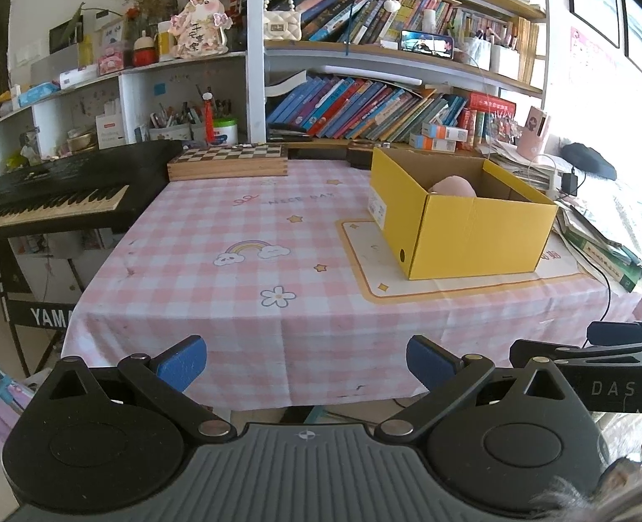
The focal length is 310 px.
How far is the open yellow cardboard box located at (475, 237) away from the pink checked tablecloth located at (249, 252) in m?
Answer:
0.303 m
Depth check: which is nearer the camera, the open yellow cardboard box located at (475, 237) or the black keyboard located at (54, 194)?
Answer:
The open yellow cardboard box
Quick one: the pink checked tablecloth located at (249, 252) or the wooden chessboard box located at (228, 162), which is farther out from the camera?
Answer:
The wooden chessboard box
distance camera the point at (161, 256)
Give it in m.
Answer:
0.409 m
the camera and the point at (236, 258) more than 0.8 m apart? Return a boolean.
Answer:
False
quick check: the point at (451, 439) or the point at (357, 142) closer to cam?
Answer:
The point at (451, 439)
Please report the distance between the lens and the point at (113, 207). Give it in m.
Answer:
0.525 m
